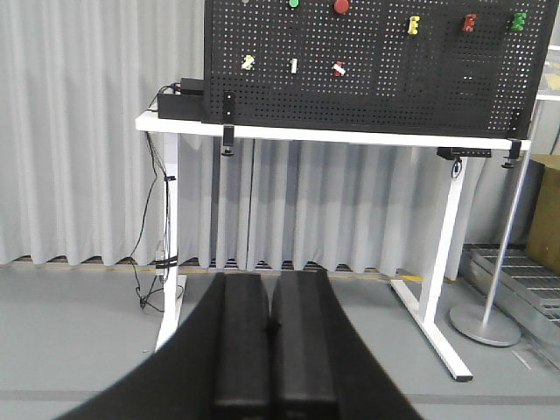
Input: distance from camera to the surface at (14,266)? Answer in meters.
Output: ~1.990 m
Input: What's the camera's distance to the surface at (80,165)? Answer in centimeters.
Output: ~189.6 cm
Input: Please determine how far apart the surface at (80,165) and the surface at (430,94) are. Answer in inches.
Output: ~57.4 in
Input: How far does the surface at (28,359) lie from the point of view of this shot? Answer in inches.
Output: ~55.8 in
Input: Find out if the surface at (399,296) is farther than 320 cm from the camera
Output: no
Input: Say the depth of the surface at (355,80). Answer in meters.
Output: ~1.214 m
